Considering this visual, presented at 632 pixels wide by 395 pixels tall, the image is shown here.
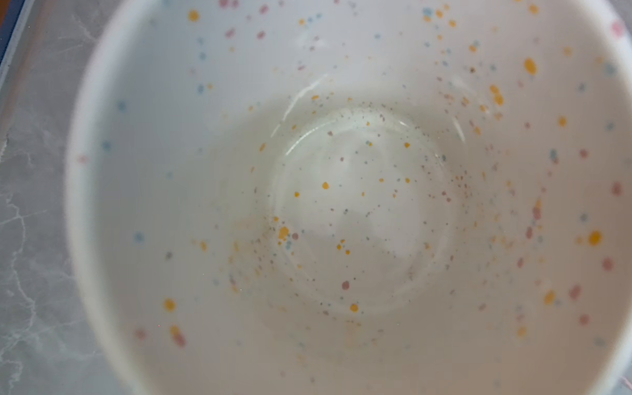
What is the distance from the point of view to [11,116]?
24.5 centimetres

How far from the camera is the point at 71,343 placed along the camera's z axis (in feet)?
0.71

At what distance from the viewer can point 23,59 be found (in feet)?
0.82

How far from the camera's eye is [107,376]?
8.36 inches

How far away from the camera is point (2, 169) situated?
0.24m

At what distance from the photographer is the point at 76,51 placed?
24.7 centimetres

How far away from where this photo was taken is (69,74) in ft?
0.80
